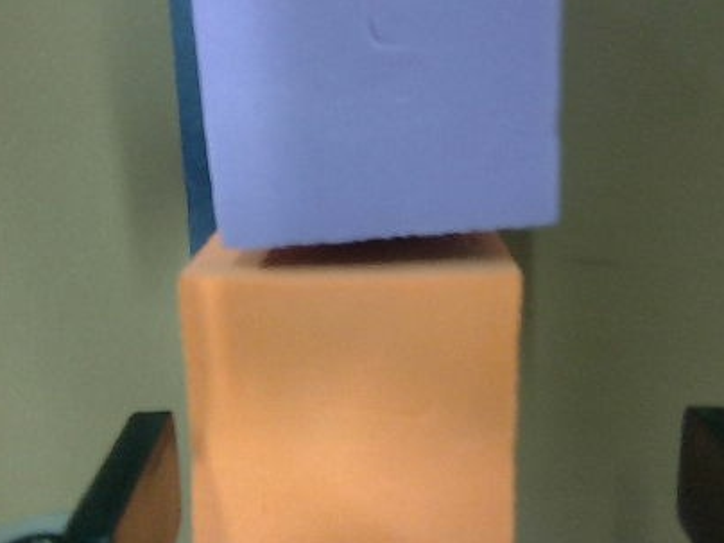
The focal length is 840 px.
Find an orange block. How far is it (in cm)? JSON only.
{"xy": [350, 384], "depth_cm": 12.2}
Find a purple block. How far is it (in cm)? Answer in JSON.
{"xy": [379, 2], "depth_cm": 10.8}
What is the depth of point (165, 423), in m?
0.14
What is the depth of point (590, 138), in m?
0.18
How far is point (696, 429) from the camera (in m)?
0.14
